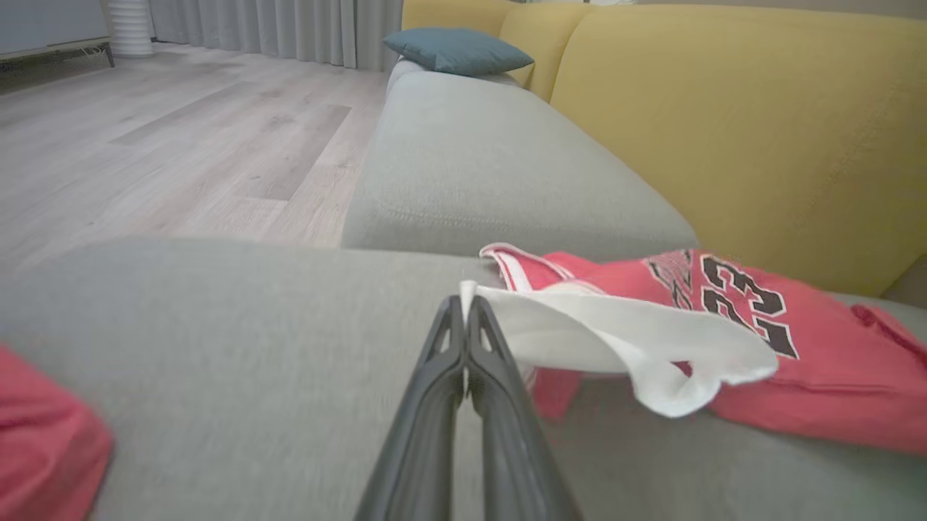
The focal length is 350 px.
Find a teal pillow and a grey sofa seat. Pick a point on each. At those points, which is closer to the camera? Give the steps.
Teal pillow: at (455, 51), depth ≈ 135.0 cm
Grey sofa seat: at (236, 346), depth ≈ 20.9 cm
Comparison: 20.9 < 135.0
Answer: grey sofa seat
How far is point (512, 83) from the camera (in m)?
1.53
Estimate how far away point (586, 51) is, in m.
1.13
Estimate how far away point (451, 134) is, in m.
0.66
